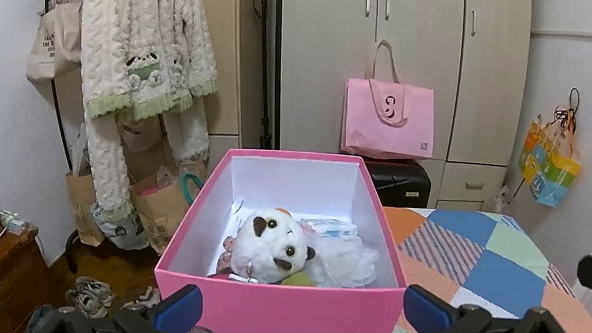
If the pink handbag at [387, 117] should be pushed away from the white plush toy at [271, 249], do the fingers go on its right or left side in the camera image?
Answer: Left
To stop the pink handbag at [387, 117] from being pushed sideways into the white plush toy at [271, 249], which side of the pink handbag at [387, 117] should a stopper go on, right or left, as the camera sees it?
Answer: Left
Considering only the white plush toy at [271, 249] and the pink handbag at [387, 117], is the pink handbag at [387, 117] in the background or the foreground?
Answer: The background
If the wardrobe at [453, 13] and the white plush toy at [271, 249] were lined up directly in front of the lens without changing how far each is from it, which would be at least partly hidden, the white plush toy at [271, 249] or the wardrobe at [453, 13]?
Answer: The wardrobe
